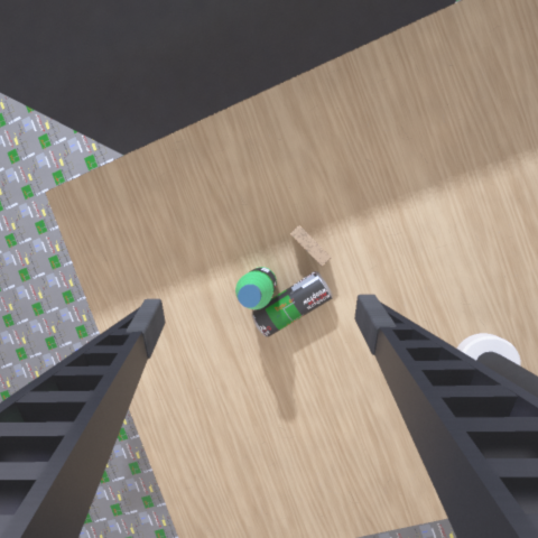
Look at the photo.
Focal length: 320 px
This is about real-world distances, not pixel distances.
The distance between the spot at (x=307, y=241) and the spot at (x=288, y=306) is 10.8 cm.
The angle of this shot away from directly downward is 7 deg.
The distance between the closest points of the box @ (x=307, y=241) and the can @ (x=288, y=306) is 1.2 cm.
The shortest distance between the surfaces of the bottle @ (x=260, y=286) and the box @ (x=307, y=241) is 6.7 cm.
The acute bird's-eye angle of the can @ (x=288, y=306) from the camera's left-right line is 33 deg.
